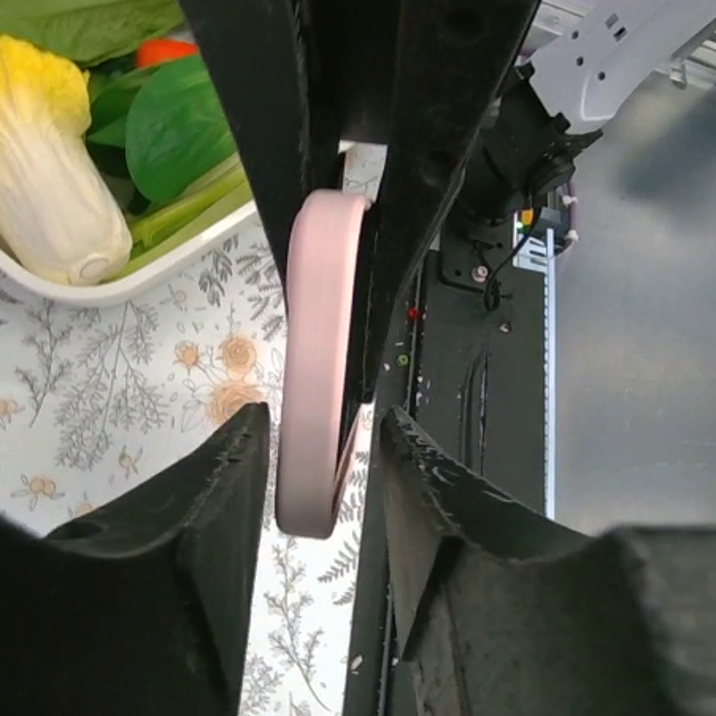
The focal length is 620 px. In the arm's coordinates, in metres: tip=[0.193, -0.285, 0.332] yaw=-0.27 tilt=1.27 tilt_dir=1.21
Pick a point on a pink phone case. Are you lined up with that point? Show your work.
Pink phone case: pixel (315, 465)
Going straight down, the gripper lands at: (321, 421)
Error right in the picture ≈ -0.006 m
Error up in the picture ≈ -0.015 m
Picture right, in the arm's axes = (cos(yaw), sin(yaw)) = (cos(-0.27), sin(-0.27)) = (0.964, -0.267)
Picture up, in the arm's axes = (-sin(yaw), cos(yaw)) = (0.267, 0.964)
Move = error right · picture right + error up · picture up = -0.006 · (0.964, -0.267) + (-0.015) · (0.267, 0.964) = (-0.010, -0.013) m
Target = tip + move = (0.193, -0.285) + (-0.010, -0.013) = (0.183, -0.298) m
Distance to move = √((-0.010)² + (-0.013)²) = 0.016 m
Lined up (within 0.02 m)? 0.016 < 0.02, so yes
